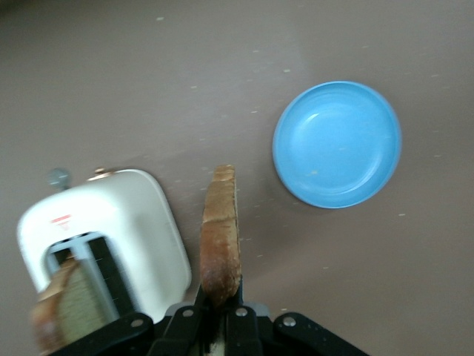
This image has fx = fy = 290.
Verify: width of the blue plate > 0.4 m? No
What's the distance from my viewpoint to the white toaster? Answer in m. 0.319
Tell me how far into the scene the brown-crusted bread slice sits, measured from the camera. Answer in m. 0.132
